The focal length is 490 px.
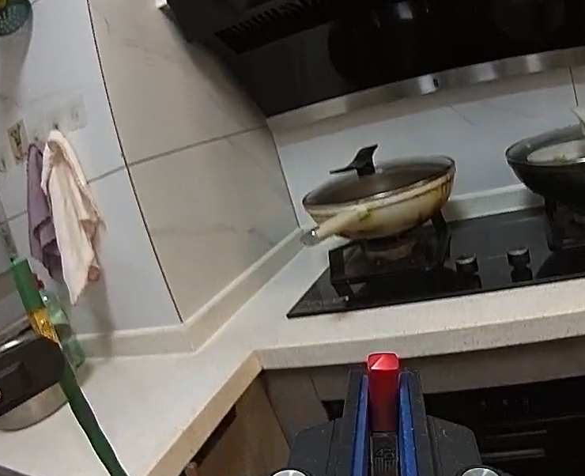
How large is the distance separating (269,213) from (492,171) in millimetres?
565

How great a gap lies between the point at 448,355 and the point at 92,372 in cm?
70.7

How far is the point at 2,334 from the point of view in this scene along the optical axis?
0.979m

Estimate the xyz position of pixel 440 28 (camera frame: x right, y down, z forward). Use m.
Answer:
(0.302, -0.460, 0.959)

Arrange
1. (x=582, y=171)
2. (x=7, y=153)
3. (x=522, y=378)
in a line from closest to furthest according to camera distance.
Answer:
(x=522, y=378) < (x=582, y=171) < (x=7, y=153)

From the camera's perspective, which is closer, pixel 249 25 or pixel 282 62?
pixel 249 25

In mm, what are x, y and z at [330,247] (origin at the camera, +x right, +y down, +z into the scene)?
(100, 24, 1281)

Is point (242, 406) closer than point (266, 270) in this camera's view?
Yes

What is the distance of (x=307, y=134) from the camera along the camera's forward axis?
1.290m

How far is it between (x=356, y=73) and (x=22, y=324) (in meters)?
0.980

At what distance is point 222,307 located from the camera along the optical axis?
980mm

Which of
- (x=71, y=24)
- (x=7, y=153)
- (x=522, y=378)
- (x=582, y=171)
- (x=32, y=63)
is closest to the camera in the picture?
(x=522, y=378)

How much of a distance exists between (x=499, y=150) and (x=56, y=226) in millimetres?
996

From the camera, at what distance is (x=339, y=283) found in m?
0.958

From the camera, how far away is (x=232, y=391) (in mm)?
738

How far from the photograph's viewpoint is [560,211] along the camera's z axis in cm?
88.7

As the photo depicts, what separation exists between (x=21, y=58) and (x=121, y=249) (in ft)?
1.520

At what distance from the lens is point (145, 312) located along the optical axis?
914 millimetres

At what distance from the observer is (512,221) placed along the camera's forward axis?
1004mm

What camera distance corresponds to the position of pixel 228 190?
3.612 ft

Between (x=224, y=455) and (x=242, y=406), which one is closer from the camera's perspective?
(x=224, y=455)

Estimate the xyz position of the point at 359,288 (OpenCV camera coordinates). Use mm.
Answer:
(125, 95, 917)

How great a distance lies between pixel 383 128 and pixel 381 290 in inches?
19.74
